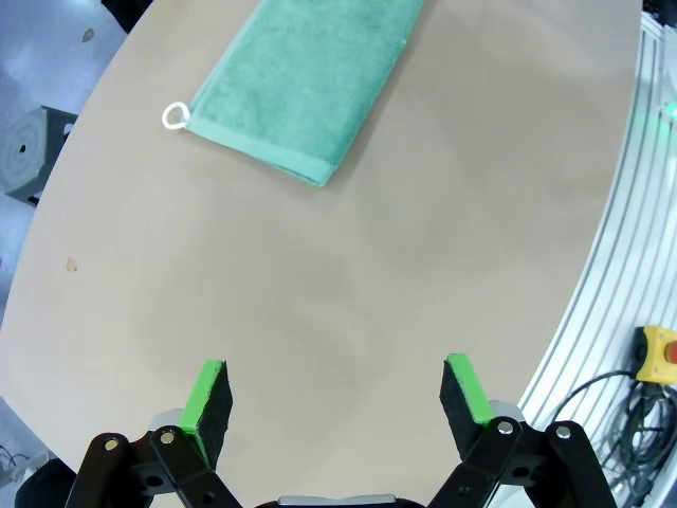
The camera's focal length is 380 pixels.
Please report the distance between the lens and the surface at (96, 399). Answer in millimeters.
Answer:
358 mm or so.
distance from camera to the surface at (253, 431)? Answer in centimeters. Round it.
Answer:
34 cm, roughly.
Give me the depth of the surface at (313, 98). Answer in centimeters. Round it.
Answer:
35 cm, roughly.
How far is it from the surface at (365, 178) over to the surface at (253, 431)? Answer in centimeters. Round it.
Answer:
Straight line: 27 cm.
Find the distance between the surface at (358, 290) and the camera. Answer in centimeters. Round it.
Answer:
Roughly 34 cm from the viewpoint.
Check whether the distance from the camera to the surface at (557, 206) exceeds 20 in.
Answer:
no
